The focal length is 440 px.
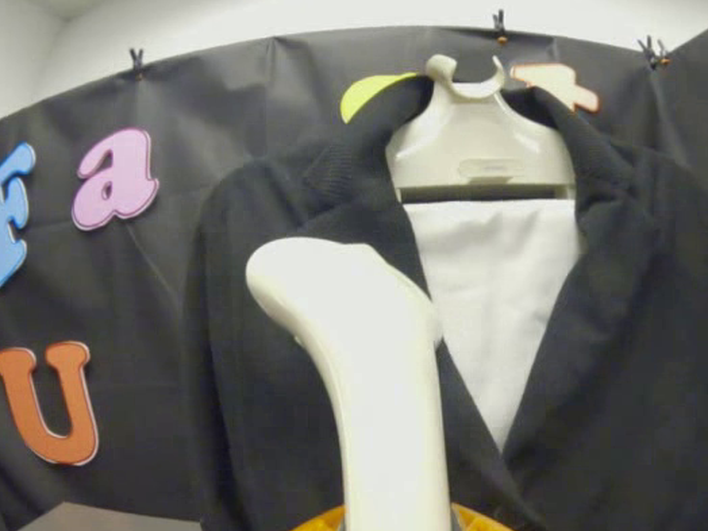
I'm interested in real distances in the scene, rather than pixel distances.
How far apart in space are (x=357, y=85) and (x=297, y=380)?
67.6 centimetres

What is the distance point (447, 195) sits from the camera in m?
0.291

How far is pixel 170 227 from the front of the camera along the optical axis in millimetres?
706

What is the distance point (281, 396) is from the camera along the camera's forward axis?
9.40 inches

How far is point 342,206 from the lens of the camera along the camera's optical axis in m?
0.253

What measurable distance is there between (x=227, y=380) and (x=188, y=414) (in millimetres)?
65

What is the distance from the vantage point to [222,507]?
27.1 centimetres

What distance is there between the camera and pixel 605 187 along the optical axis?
10.05 inches

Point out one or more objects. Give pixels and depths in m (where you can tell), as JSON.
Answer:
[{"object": "cream-white garment steamer", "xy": [374, 411]}, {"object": "black jacket", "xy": [610, 385], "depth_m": 0.230}, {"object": "white panel", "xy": [504, 291], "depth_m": 0.255}, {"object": "white hanger", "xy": [476, 142]}]

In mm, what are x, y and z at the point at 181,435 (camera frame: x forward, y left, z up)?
(665, 313, -324)

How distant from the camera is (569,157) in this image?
0.285 meters

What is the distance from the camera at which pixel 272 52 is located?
2.469 feet

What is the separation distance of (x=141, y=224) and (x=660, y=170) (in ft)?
2.456

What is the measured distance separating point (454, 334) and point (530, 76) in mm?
776

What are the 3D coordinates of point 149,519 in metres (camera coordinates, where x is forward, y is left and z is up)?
(0.506, 0.338, -0.424)

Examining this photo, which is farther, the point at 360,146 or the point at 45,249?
the point at 45,249

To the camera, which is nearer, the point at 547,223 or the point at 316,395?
the point at 316,395

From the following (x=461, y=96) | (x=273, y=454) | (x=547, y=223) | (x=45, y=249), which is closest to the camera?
(x=273, y=454)
